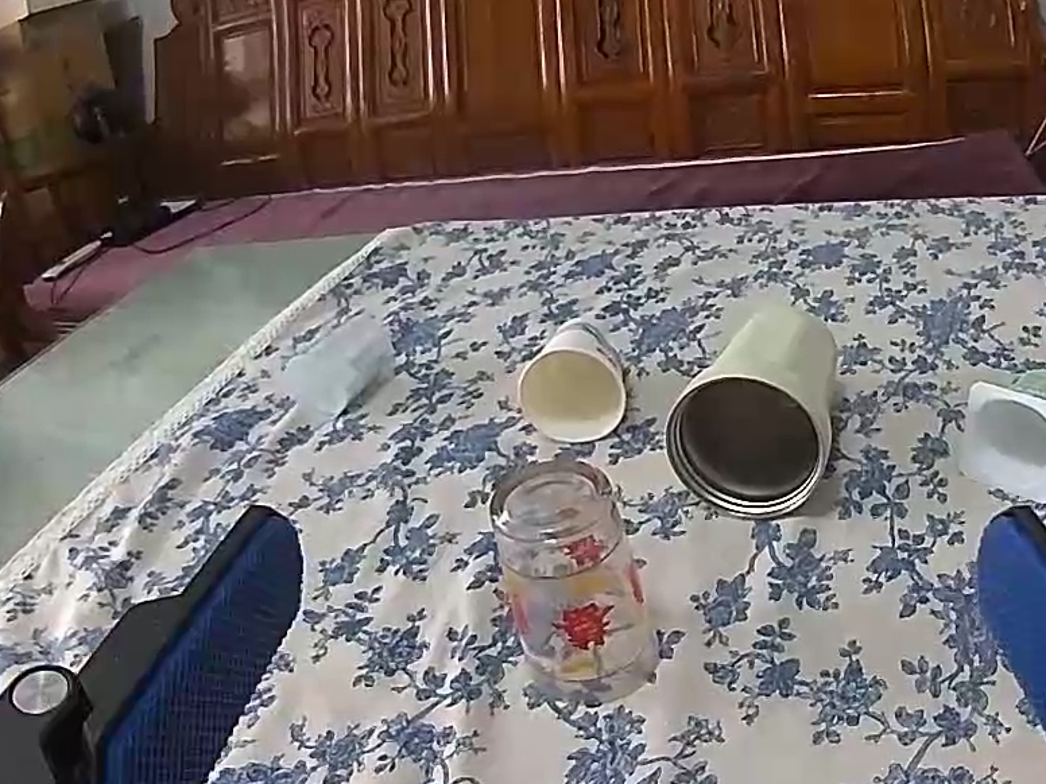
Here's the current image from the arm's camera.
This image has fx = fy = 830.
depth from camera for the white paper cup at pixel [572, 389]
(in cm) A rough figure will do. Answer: Maybe 56 centimeters.
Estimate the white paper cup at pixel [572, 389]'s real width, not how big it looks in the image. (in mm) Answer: It's about 74 millimeters across.
